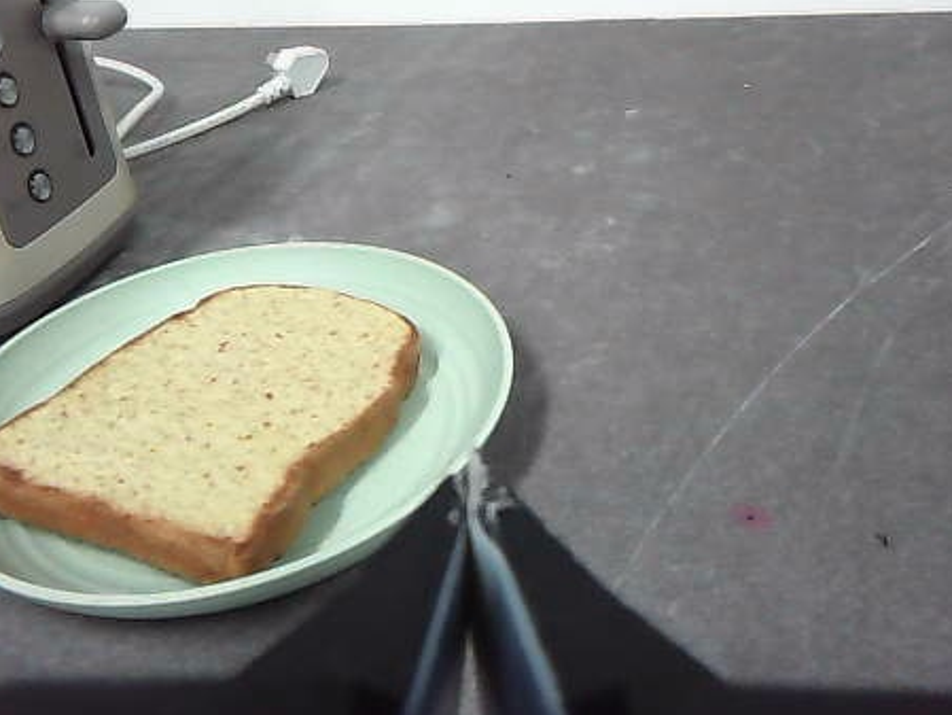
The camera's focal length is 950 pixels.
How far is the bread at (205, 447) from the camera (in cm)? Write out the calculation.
Physical size ≈ 13.3 cm
Edge pixels: (70, 535), (404, 320)
Apparent size = √((404 - 70)² + (535 - 320)²) = 397 px
Depth = focal length · physical size / apparent size = 950 · 13.3 / 397 = 31.8 cm
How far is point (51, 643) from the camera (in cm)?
27.4
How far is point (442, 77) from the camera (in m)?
0.66
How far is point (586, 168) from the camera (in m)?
0.51
